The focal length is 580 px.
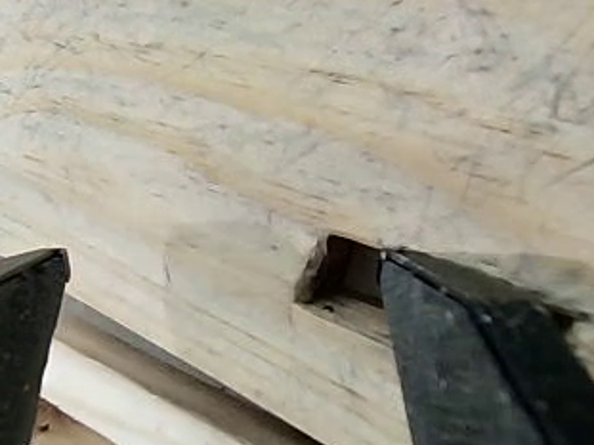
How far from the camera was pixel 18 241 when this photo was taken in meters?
0.134

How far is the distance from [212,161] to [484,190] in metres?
0.052

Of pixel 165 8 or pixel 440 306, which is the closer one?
pixel 440 306

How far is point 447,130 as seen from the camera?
0.100 meters

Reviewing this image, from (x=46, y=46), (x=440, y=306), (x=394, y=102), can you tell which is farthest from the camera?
(x=46, y=46)

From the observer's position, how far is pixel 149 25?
0.130m

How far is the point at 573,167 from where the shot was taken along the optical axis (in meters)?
0.093

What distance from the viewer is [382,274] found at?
0.089 metres

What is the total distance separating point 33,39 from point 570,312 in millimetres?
137

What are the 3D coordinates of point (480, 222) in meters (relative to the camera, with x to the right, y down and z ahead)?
(0.029, 0.000, 0.096)

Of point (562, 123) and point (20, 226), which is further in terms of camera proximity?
point (20, 226)

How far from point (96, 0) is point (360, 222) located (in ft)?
0.287

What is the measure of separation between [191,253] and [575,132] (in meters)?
0.071

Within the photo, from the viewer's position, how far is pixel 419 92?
10.3 cm

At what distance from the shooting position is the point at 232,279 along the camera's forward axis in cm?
11.3

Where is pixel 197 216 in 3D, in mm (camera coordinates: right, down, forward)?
(-21, -1, 117)

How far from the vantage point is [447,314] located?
7.3cm

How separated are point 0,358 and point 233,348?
47 mm

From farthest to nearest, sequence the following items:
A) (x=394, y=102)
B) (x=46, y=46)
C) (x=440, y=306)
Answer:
(x=46, y=46) > (x=394, y=102) > (x=440, y=306)

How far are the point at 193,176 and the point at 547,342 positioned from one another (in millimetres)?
75

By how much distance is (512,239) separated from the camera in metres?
0.094

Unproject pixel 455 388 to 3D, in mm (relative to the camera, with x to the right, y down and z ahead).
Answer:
(19, 20, 71)
